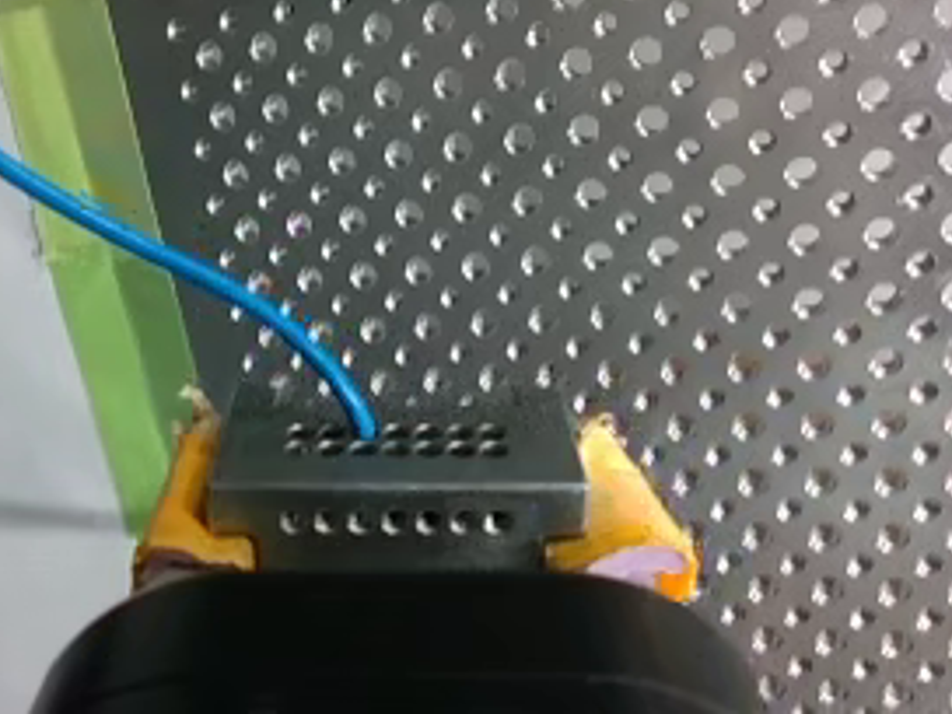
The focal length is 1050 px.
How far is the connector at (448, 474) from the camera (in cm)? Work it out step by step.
Real size: about 4.0 cm
Edges: (215, 474), (582, 474)
Apparent size = 582 - 215 = 367 px
Depth = focal length * real size / apparent size = 1050 * 4.0 / 367 = 11.4 cm
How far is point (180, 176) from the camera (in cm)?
36.9
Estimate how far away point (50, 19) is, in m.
0.364
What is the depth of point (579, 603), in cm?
8.4
